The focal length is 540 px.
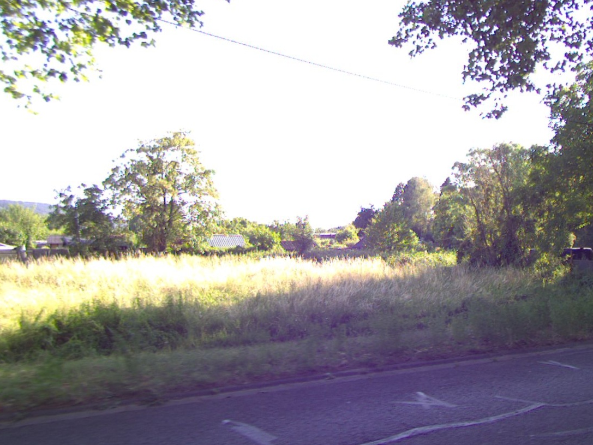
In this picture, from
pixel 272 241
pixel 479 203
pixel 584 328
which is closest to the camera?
pixel 584 328

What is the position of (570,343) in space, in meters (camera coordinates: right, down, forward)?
(3.75, 1.59, 7.05)

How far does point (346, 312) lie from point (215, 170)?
115 ft

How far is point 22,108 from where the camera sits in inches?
352

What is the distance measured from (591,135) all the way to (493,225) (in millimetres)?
7702

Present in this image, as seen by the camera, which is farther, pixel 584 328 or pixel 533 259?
pixel 533 259

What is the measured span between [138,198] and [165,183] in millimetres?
3239

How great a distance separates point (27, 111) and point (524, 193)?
26739mm

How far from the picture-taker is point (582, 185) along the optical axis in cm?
2583

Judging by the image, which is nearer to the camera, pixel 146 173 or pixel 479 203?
pixel 479 203

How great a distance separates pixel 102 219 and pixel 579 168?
32671mm

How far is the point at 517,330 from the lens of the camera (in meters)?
7.11

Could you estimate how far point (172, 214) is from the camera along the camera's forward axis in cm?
4736

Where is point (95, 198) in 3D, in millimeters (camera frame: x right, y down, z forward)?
(-15852, -1807, 44025)

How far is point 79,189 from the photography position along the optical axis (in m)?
43.7

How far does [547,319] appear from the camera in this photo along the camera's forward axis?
8.48 m

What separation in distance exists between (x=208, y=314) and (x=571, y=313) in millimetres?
9018

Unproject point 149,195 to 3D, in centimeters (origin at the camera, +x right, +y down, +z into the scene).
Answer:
(-1110, -197, 4187)

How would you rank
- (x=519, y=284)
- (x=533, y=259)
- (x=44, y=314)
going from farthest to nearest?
1. (x=533, y=259)
2. (x=519, y=284)
3. (x=44, y=314)

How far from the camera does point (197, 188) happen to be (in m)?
45.5

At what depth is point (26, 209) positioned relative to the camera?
2310 inches

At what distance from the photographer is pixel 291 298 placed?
16.0 meters

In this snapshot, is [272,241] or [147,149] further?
[272,241]
